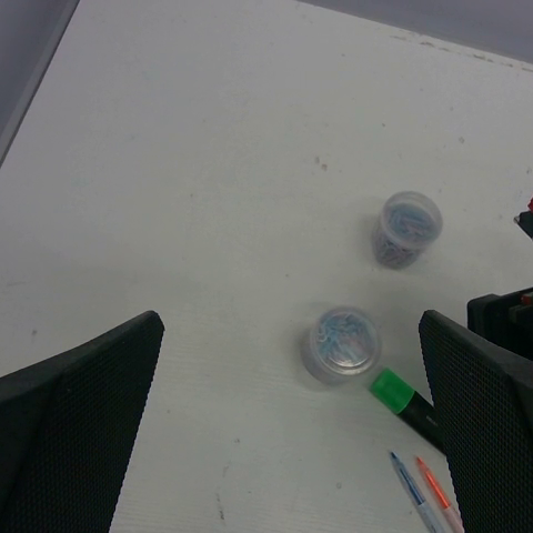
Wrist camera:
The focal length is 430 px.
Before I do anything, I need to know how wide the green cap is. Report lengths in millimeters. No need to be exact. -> 34 mm
